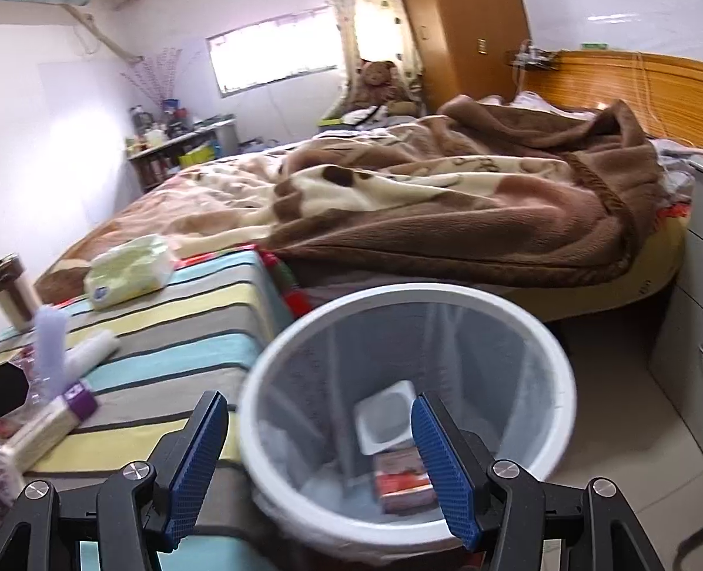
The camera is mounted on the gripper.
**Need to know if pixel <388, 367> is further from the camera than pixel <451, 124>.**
No.

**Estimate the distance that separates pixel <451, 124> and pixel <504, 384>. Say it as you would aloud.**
Ninety-five centimetres.

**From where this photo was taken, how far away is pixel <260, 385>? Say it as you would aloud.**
Twenty-six centimetres.

